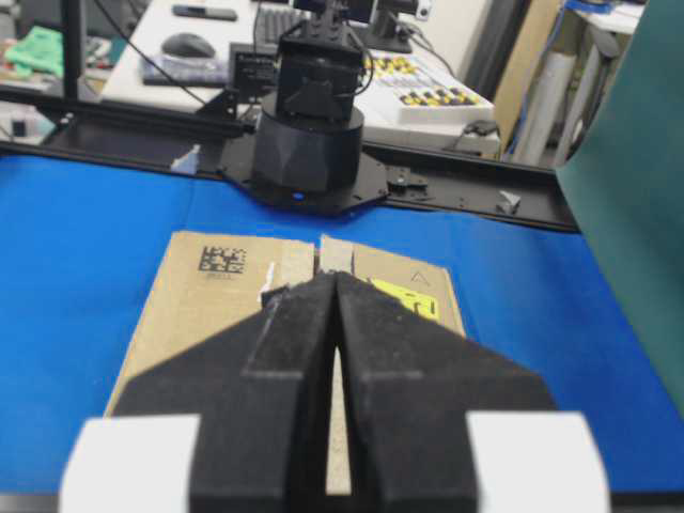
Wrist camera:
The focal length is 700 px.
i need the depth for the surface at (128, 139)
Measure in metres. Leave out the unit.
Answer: 0.890
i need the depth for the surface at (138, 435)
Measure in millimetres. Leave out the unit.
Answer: 82
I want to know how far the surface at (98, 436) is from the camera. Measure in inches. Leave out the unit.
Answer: 3.2
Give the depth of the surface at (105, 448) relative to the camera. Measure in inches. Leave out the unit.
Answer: 3.2
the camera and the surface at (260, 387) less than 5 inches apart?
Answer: yes
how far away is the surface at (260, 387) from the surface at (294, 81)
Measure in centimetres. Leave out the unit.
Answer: 68.2
